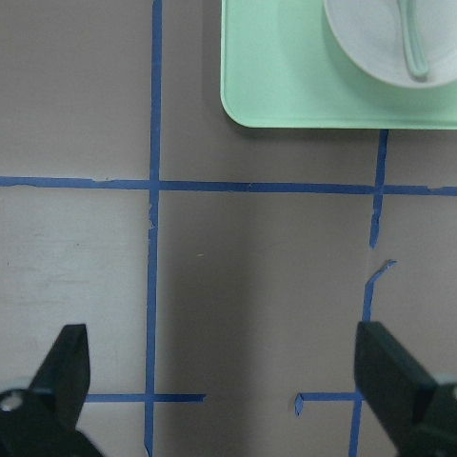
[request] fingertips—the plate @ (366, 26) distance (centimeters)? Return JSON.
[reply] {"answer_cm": 39.7}
